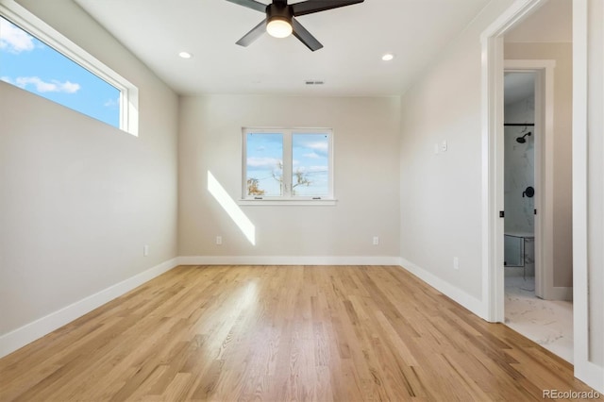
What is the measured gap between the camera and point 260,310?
223 centimetres

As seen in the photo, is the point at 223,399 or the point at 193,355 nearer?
the point at 223,399

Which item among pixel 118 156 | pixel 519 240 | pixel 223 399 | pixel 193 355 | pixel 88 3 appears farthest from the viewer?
pixel 519 240

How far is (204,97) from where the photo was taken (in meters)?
3.95

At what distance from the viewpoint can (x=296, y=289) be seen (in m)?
2.80

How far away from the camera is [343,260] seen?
12.9 feet

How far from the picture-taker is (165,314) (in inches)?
84.5

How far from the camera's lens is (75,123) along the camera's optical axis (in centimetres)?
208

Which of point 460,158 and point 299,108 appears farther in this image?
point 299,108

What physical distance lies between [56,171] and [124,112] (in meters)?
1.19

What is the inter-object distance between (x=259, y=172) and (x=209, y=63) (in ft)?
5.30

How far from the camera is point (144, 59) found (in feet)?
9.56

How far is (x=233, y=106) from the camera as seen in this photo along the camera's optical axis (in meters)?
3.95

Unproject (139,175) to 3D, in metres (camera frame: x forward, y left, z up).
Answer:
(2.96, 1.87, 0.30)

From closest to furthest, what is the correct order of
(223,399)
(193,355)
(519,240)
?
(223,399), (193,355), (519,240)

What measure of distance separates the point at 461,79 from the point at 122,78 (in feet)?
11.0

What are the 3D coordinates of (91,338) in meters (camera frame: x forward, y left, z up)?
(1.77, 1.45, -0.94)

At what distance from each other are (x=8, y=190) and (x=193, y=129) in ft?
8.40

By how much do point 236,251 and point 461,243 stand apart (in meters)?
2.94

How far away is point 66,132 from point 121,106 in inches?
38.2

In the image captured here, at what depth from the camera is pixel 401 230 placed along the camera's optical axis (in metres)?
3.94

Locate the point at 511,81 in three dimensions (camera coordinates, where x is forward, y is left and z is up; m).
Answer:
(3.47, -2.81, 1.60)

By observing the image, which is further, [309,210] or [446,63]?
[309,210]
